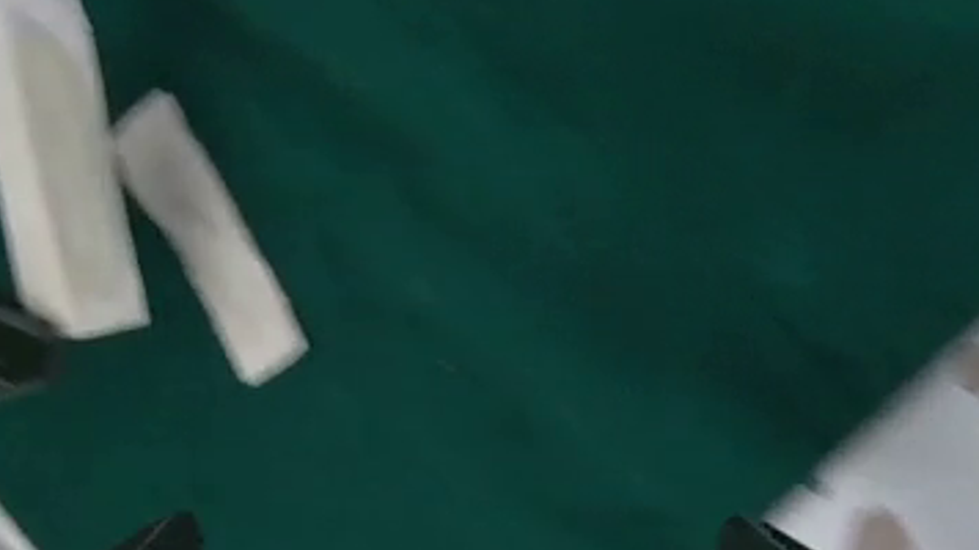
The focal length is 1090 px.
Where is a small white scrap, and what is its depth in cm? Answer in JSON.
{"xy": [174, 182], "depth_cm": 26.4}
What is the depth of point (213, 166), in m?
0.257
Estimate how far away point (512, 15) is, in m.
0.209
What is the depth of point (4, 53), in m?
0.205
